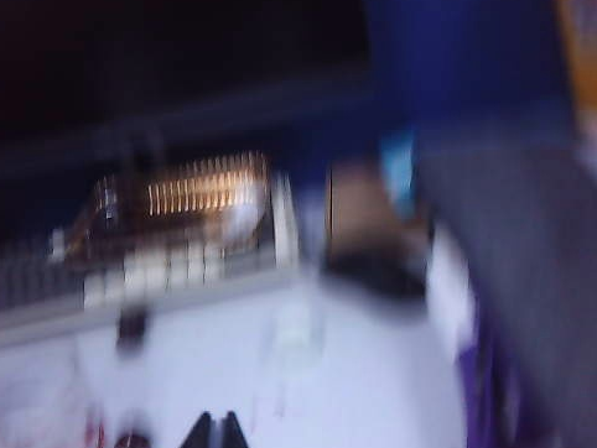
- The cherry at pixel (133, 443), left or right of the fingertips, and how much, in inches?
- 4.1 inches left
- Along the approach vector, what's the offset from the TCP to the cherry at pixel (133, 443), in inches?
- around 8.6 inches
